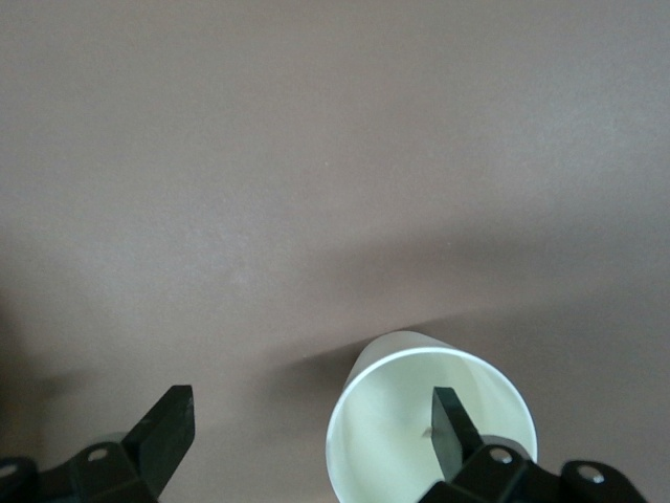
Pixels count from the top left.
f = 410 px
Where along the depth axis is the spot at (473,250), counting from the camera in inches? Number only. 9.0
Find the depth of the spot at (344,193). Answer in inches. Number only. 9.0
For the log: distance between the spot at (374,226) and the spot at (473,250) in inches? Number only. 2.3
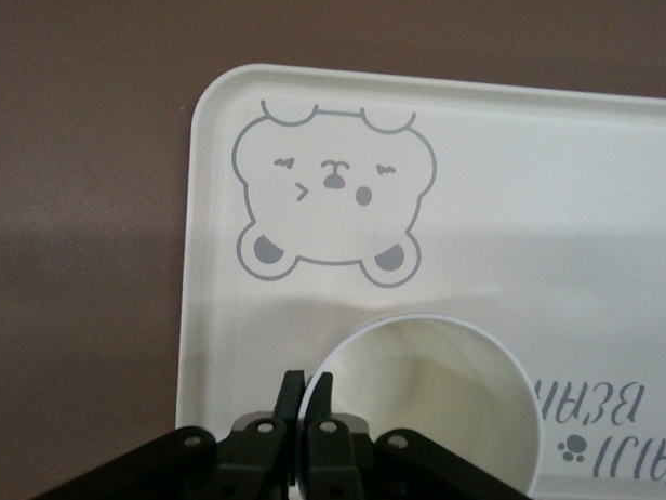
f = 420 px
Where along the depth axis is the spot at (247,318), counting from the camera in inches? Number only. 8.4
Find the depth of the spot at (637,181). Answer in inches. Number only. 8.8
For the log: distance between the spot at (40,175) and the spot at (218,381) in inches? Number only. 5.4
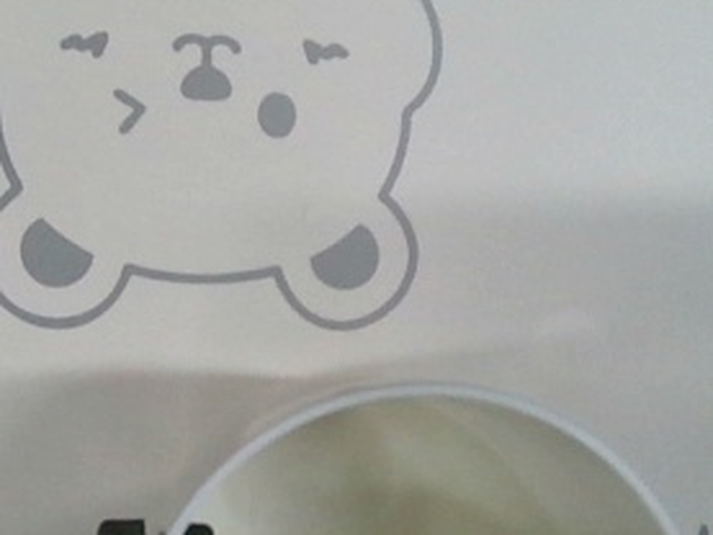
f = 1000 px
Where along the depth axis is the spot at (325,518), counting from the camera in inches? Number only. 8.4
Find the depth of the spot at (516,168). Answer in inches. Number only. 9.1
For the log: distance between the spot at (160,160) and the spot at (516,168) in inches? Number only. 3.1
